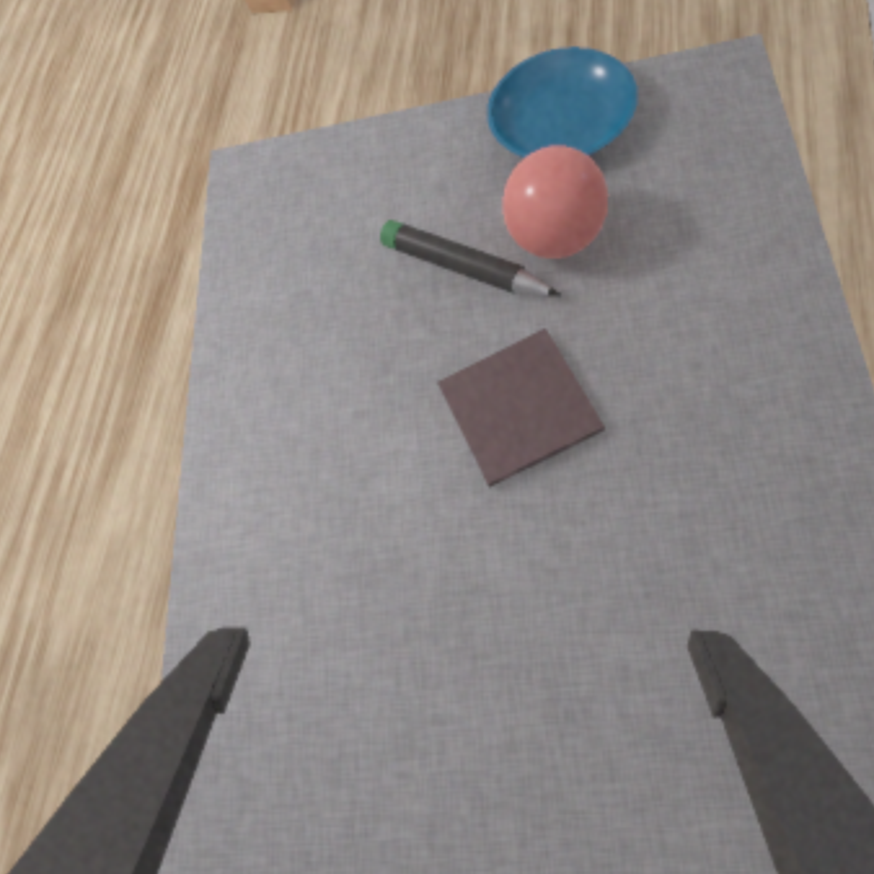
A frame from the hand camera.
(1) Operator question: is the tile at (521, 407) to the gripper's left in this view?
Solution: No
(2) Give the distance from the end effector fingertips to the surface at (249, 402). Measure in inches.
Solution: 11.3 inches
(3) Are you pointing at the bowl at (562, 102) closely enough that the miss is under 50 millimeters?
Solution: No
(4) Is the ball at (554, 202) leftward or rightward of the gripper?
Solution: Right
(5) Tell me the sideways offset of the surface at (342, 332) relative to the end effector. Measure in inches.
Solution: Left: 2.9 inches
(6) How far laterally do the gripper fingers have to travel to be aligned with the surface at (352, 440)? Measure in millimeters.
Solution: Left: 64 millimeters
